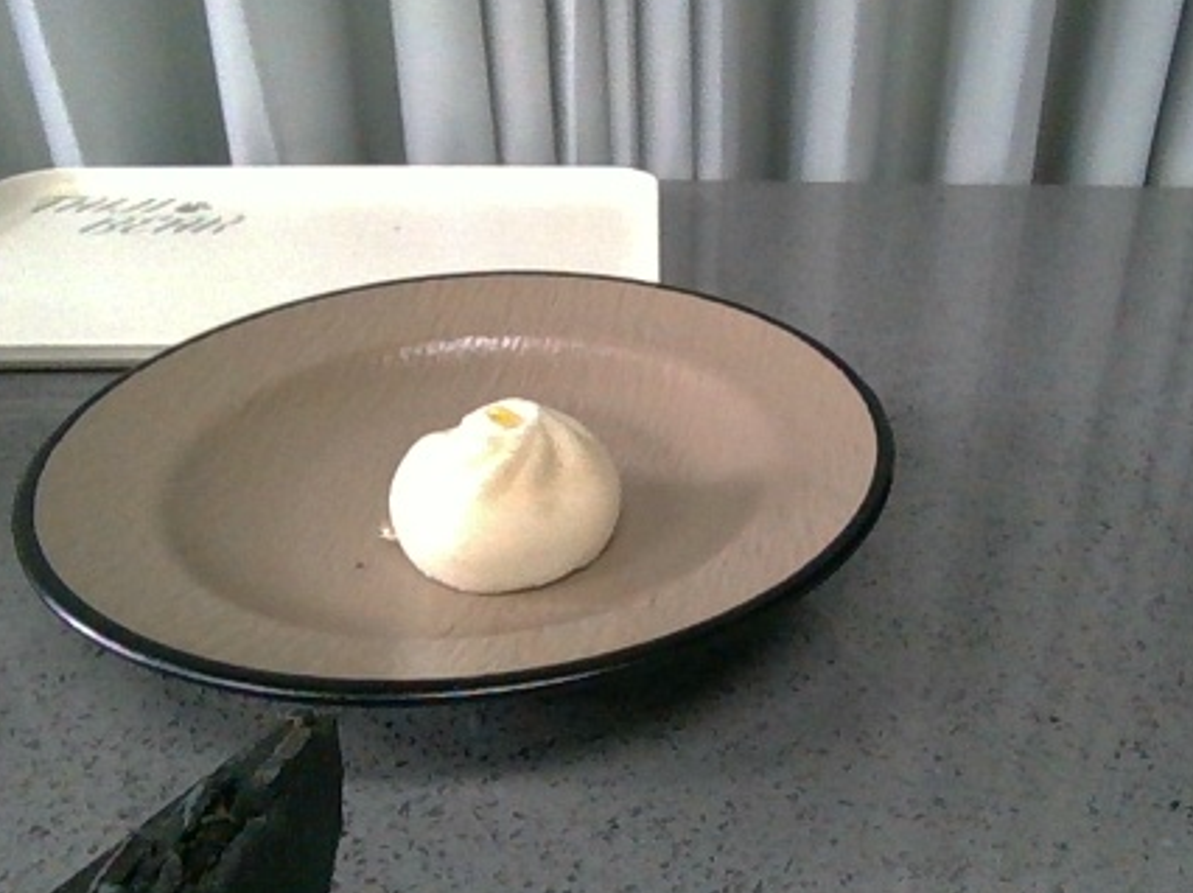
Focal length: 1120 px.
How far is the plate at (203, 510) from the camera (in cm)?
27.4
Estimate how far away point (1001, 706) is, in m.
0.277
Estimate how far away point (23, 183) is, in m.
0.654
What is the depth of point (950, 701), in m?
0.279
